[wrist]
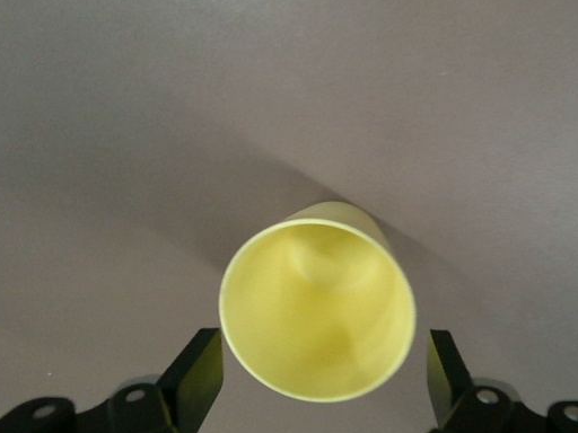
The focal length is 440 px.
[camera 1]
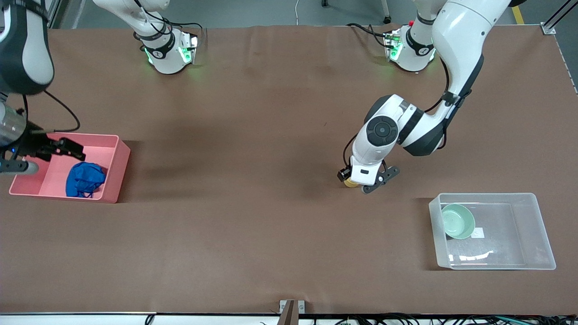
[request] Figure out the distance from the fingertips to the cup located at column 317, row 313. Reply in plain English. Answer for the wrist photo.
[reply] Roughly 2.3 inches.
